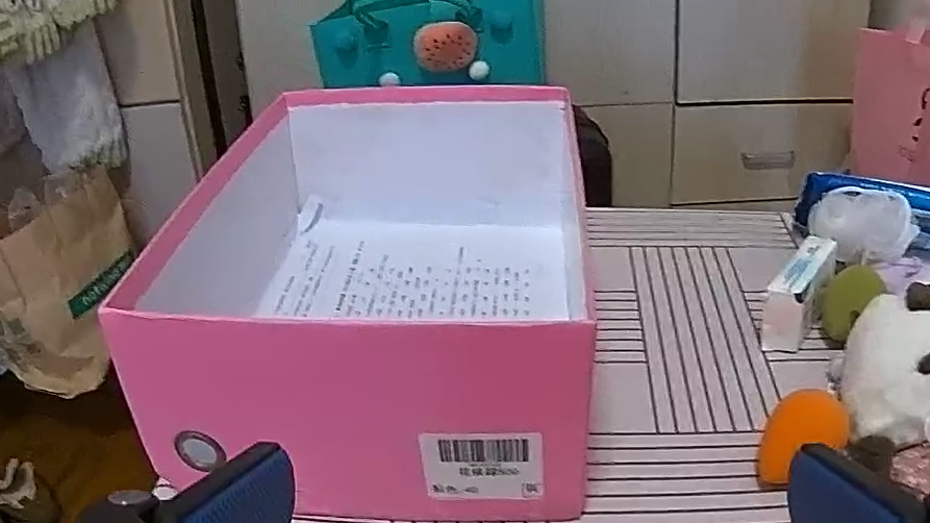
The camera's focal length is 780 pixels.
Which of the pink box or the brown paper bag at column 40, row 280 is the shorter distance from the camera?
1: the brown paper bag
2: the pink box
2
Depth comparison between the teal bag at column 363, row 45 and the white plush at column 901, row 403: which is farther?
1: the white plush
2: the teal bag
2
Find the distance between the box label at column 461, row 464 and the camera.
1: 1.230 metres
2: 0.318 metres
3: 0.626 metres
2
